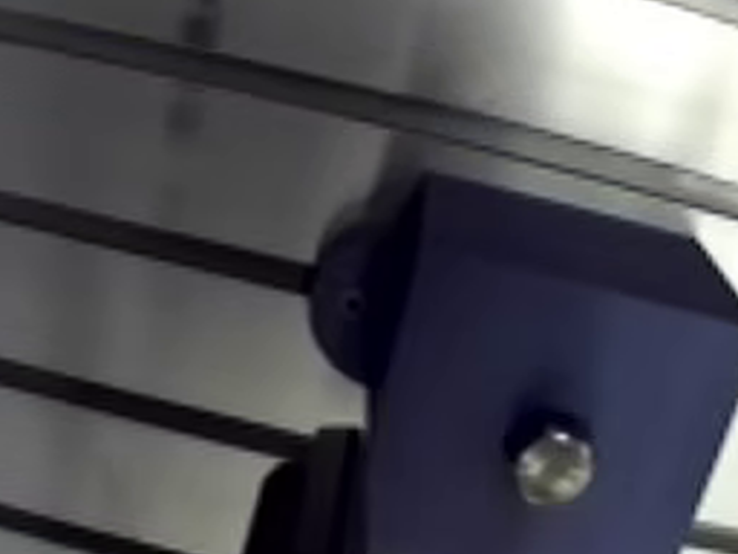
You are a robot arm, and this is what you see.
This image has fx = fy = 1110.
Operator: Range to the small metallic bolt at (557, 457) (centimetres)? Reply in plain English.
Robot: The small metallic bolt at (557, 457) appears at a camera distance of 22.7 cm.
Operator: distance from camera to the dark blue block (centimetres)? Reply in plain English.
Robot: Measured from the camera, the dark blue block is 22.6 cm away.
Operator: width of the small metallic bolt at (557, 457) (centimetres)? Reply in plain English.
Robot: The physical width of the small metallic bolt at (557, 457) comes out to 1.7 cm.
